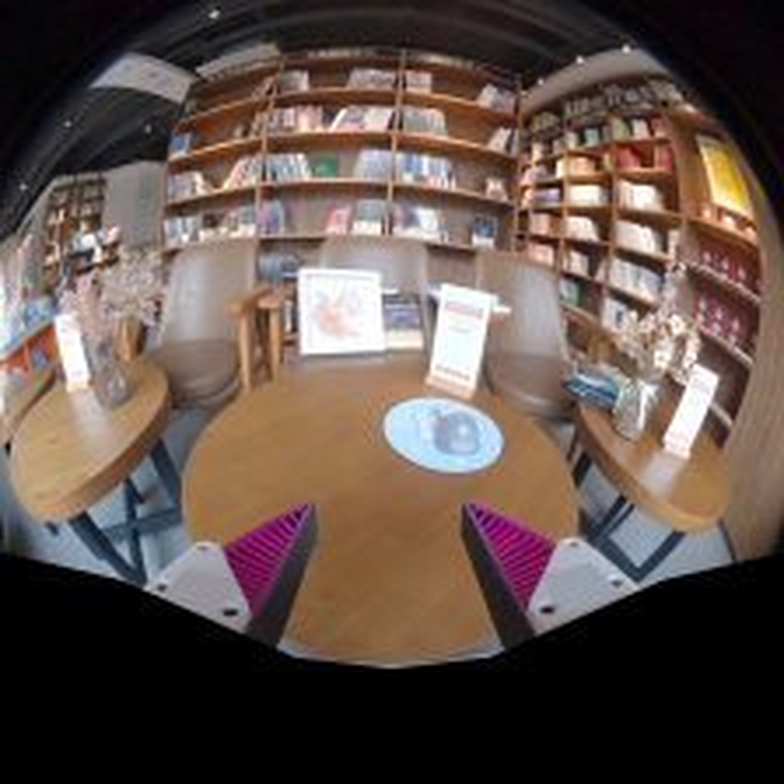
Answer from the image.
In the real world, how wide is the white sign near (460, 330)?
93 mm
